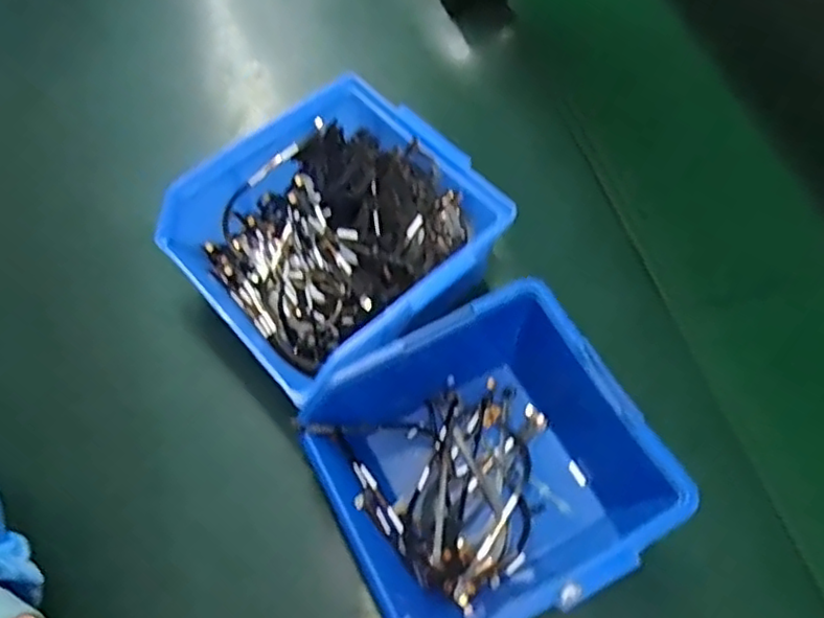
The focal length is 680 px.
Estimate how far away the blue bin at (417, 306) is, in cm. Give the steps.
Endpoints: (234, 334), (454, 143)
Real span ~ 15.0 cm
Apparent span = sqrt((454 - 234)**2 + (334 - 143)**2) = 291 px
Depth = focal length * real span / apparent span = 680 * 15.0 / 291 = 35.1 cm
